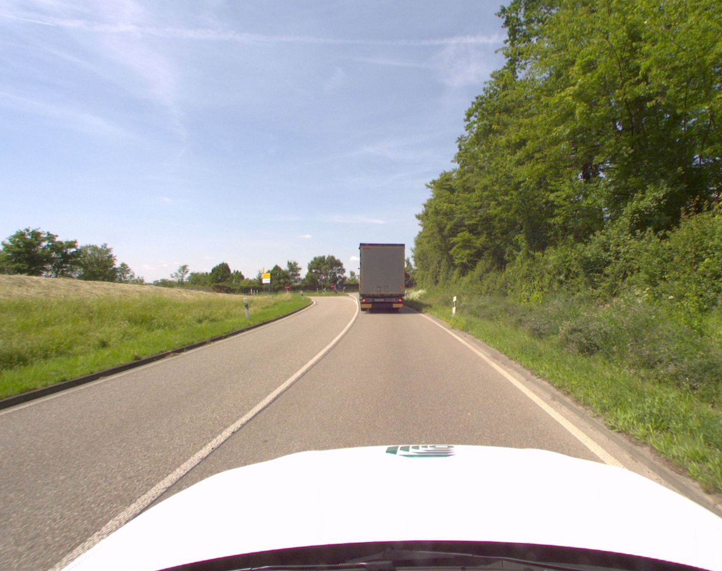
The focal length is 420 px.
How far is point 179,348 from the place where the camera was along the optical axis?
11356 millimetres

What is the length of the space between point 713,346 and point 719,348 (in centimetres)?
42

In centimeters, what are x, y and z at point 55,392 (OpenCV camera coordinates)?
(-476, 168, 735)

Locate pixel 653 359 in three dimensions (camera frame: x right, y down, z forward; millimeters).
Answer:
(4551, 1122, 5928)

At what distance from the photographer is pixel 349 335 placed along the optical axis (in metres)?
13.7

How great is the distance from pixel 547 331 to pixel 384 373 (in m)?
4.96

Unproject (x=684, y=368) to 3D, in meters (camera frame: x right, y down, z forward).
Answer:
(4.28, 1.08, 4.99)

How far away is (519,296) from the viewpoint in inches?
649

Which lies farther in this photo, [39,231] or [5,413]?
[39,231]

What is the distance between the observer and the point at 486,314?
17590mm

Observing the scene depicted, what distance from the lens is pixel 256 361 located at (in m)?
9.13

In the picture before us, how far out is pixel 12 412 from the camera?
6.19 meters

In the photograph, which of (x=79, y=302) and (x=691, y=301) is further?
(x=79, y=302)

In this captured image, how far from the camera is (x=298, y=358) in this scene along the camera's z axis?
368 inches

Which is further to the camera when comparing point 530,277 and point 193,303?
point 193,303

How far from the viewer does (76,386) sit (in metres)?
7.67

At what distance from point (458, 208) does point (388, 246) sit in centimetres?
1303

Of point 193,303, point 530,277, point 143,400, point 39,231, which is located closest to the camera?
point 143,400

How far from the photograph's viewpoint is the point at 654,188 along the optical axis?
10.2 m

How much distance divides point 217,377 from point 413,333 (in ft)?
24.2

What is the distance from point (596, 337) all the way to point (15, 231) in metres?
79.0

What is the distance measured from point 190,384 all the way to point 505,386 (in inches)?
198

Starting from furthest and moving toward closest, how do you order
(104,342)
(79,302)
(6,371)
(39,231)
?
(39,231), (79,302), (104,342), (6,371)
